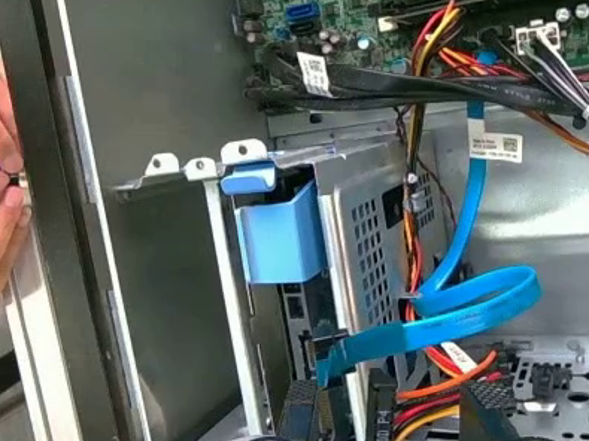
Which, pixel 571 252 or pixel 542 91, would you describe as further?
pixel 571 252

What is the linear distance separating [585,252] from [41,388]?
1.467 feet

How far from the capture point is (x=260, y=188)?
18.8cm

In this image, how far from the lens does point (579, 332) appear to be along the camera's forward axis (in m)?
0.30

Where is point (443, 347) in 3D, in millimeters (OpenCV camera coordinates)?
(60, 51, 236)

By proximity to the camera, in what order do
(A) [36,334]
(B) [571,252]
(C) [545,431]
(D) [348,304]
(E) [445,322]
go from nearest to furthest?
(E) [445,322] < (D) [348,304] < (C) [545,431] < (B) [571,252] < (A) [36,334]

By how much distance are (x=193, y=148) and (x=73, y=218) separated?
0.08 m

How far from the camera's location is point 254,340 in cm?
21.3

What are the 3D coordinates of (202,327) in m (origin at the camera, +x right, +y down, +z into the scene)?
(-0.041, 0.048, 0.276)

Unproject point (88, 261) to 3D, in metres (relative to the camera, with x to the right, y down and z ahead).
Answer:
(-0.072, 0.014, 0.217)

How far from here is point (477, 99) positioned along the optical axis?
0.24 metres

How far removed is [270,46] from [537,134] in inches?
5.64

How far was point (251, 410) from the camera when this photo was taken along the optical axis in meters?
0.22

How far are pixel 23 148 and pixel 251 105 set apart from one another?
14.8 centimetres

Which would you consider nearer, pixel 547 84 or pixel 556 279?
pixel 547 84

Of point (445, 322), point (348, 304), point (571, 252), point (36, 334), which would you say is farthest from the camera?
point (36, 334)

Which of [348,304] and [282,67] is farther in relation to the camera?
[282,67]

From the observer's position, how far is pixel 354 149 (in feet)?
0.75

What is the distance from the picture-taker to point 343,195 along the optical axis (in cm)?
20.6

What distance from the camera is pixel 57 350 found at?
1.668 ft

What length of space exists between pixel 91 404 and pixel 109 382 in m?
0.01

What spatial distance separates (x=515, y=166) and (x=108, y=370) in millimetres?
216

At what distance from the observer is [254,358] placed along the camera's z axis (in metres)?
0.21
